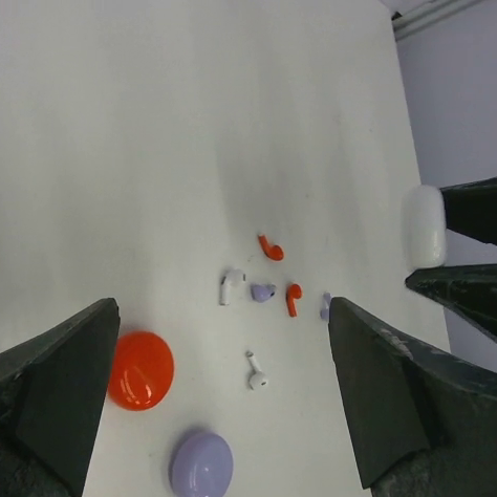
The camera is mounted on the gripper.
Move the red disc, not the camera: which way, horizontally, gets it centred in the image?
Answer: right
Using the red disc as the anchor, say whether the white earbud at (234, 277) is right or left of it in the image.
Answer: right
Toward the red disc, does the white earbud need to move up or down in the image?
Answer: down
